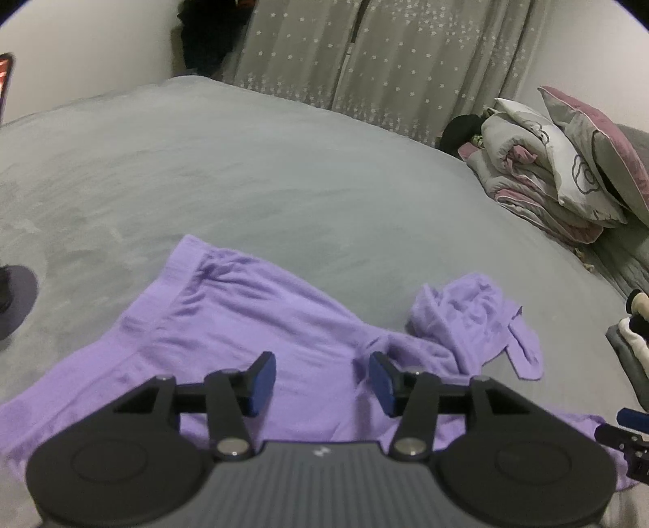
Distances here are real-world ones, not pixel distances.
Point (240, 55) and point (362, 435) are 101.7 inches apart.
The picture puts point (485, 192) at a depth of 34.1 inches.
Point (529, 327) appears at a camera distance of 12.0 inches.
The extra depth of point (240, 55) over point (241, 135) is 49.2 inches.
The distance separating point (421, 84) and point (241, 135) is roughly 76.3 inches.
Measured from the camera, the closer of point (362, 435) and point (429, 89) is point (362, 435).
